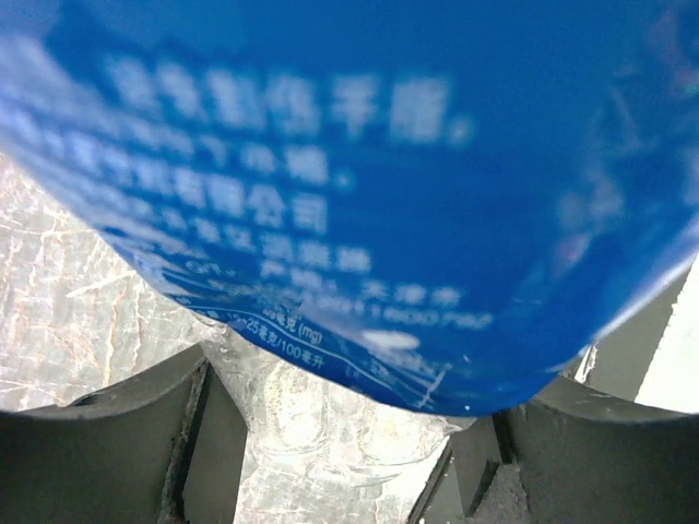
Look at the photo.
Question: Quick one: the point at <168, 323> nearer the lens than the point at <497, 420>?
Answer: No

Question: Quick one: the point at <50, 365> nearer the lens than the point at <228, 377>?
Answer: No

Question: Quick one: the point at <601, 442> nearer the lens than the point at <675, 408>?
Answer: Yes

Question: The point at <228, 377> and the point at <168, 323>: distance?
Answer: 28.4cm

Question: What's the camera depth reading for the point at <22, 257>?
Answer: 35.7cm

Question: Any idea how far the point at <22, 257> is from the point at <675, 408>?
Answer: 56.8cm

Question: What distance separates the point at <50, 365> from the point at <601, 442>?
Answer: 40.9cm

